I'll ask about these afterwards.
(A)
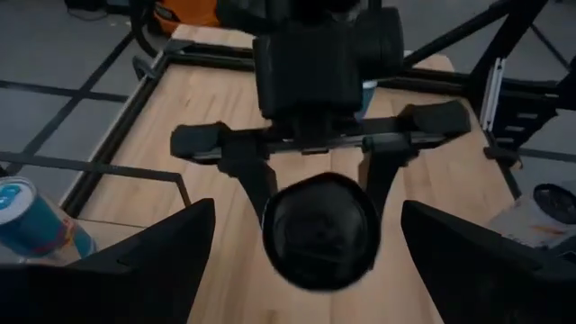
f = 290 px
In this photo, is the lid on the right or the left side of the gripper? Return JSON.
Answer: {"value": "left"}
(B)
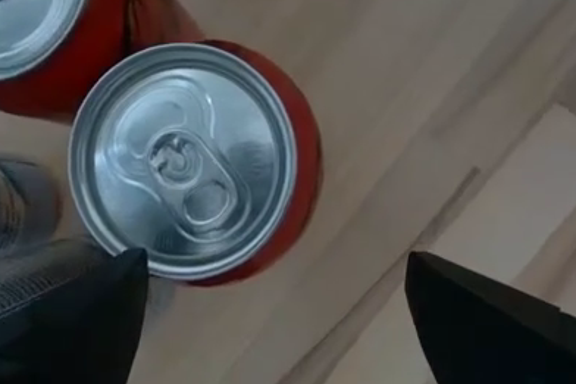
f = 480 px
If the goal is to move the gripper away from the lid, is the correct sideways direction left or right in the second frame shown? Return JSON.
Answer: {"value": "right"}
